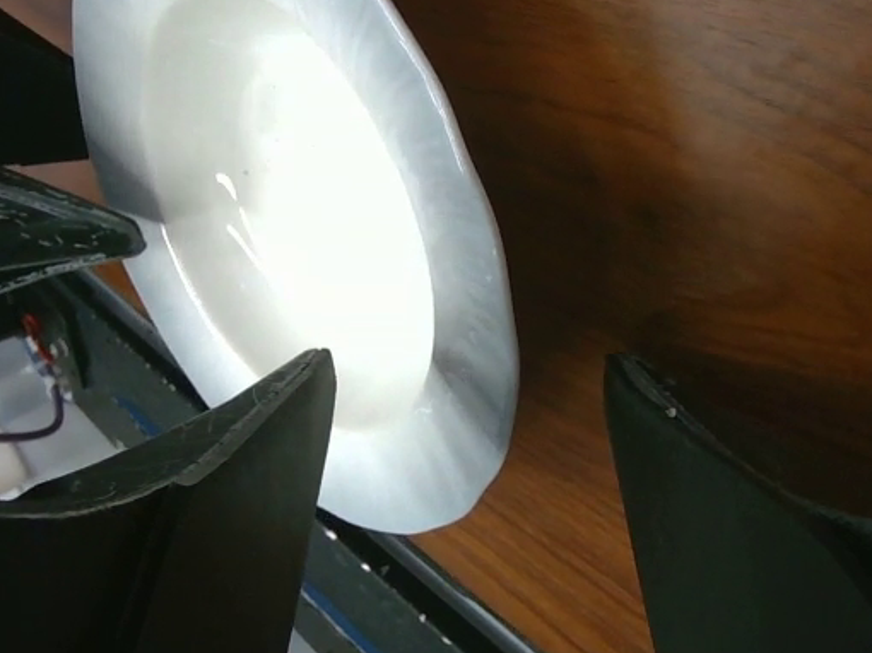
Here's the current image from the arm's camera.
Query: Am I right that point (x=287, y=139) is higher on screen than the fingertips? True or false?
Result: true
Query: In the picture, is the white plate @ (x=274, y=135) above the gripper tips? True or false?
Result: true
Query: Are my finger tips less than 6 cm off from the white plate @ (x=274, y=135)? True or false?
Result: false
